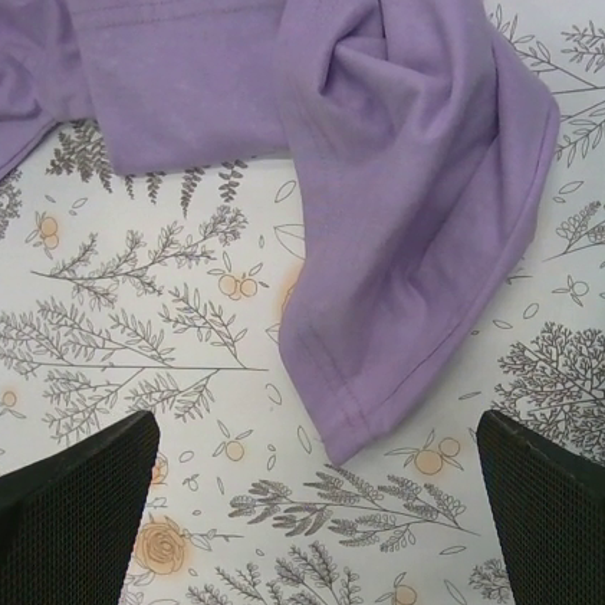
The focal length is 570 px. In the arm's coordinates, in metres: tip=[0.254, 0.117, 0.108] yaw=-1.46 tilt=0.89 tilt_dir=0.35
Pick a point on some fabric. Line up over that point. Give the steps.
Fabric: pixel (414, 122)
Going straight down, the gripper lands at: (378, 394)
Offset right in the picture ~ 0.020 m
Offset up in the picture ~ 0.091 m
Picture right, in the arm's axes = (cos(yaw), sin(yaw)) = (cos(-1.46), sin(-1.46)) = (0.111, -0.994)
Picture up, in the arm's axes = (-sin(yaw), cos(yaw)) = (0.994, 0.111)
Move = offset right * picture right + offset up * picture up = 0.020 * (0.111, -0.994) + 0.091 * (0.994, 0.111) = (0.093, -0.010) m
Goal = tip + move = (0.254, 0.117) + (0.093, -0.010) = (0.347, 0.107) m
Distance to move = sqrt(0.093**2 + (-0.010)**2) = 0.094 m
Lined up to begin with (within 0.02 m)? 0.094 >= 0.02, so no
